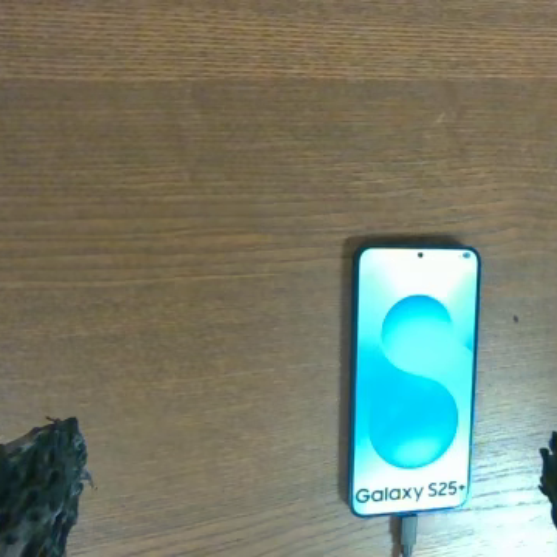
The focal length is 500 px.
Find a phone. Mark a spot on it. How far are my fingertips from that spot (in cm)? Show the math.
Where the fingertips would meet: pixel (319, 457), depth ≈ 9.5 cm
Phone: pixel (418, 280), depth ≈ 28.8 cm
Forward = object depth - fingertip depth = 28.8 - 9.5 = 19.3 cm
Right of the fingertips ≈ 5.5 cm
Down from the fingertips ≈ -3.3 cm
Distance = √(forward² + right² + down²) = √(19.3² + 5.5² + (-3.3)²) = 20.3 cm
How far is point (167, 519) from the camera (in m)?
0.275
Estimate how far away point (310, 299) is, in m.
0.285
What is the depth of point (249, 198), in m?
0.275
